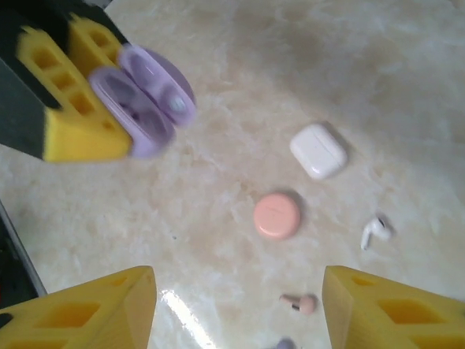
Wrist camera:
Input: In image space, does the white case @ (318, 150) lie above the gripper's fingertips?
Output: Yes.
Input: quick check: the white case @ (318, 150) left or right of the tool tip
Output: Looks like right.
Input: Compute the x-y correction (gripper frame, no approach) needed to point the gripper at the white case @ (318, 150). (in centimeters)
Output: To center the white case @ (318, 150) on the tool axis, the gripper moves 8.4 centimeters right and 5.5 centimeters down.
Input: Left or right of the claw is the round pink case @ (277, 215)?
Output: I'd say right.
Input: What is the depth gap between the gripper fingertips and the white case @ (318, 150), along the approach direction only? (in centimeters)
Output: I'd say 22.5 centimeters.
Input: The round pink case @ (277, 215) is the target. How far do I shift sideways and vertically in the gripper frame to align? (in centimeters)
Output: It's 4.0 centimeters right and 11.0 centimeters down in the gripper's frame.
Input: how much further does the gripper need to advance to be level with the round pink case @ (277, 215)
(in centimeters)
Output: It's 19.0 centimeters.
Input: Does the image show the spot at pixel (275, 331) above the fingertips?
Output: No.
